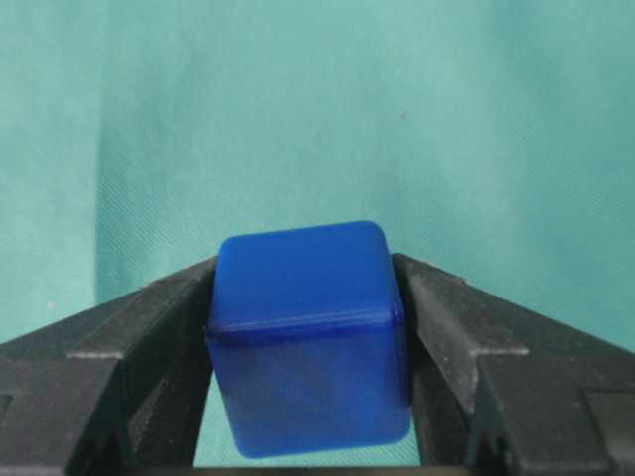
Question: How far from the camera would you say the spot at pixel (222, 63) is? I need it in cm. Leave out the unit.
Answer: 26.2

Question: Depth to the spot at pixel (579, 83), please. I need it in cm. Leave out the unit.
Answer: 25.6

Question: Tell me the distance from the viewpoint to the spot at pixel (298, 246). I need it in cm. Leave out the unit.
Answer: 13.8

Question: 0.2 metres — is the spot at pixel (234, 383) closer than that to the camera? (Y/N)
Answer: Y.

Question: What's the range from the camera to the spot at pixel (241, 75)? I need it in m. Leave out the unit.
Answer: 0.260

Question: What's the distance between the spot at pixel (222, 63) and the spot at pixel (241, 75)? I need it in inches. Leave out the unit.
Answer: 0.4

